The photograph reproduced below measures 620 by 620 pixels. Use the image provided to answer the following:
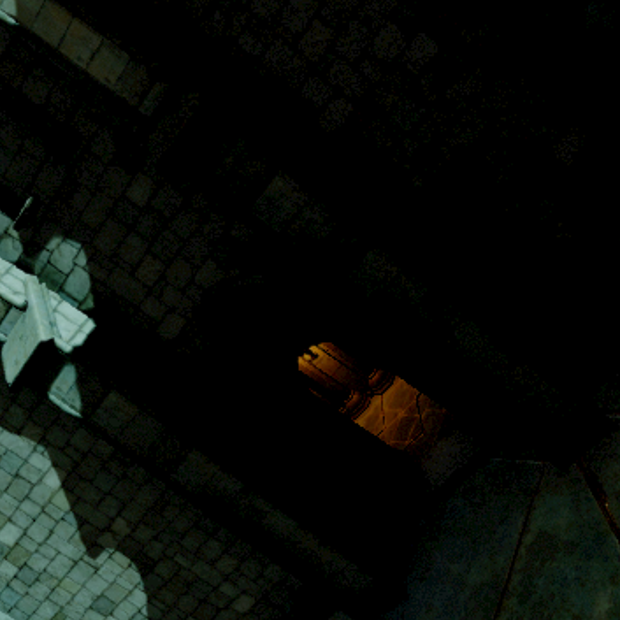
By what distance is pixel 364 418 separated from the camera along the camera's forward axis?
10.6 meters

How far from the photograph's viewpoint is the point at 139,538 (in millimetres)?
8462

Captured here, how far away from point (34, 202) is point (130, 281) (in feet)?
4.58

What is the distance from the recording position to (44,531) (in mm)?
8598

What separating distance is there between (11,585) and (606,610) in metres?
8.30

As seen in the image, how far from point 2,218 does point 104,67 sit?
2.43m

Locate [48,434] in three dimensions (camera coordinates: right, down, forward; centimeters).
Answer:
(-354, 161, 783)

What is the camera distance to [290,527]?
6.99m

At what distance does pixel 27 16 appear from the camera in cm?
499

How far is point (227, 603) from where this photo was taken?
881 centimetres

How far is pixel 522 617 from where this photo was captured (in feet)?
18.7

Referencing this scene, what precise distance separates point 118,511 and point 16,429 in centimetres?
181

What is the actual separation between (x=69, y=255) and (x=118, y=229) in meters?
0.73

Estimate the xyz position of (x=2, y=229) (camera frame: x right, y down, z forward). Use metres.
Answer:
(-3.64, -1.00, 6.54)

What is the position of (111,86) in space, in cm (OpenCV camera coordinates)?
(-196, -222, 527)

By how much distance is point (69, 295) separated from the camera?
688 centimetres

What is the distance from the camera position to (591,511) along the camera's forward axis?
18.6ft
